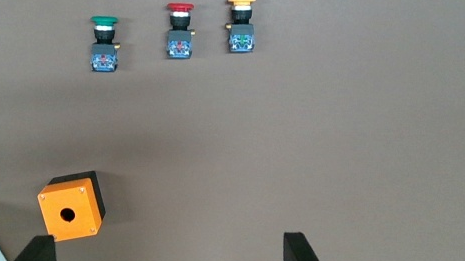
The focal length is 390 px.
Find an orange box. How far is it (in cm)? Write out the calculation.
Position in the image: (71, 205)
Endpoints: (65, 176), (78, 237)
Span in pixels = sqrt((78 - 65)^2 + (237 - 176)^2) = 62 px
Actual span ≈ 9.3 cm
Distance = focal length * actual span / span in pixels = 390 * 9.3 / 62 = 58.5 cm
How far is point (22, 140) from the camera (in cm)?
60.3
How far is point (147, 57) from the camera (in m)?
0.58
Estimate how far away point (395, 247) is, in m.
0.65
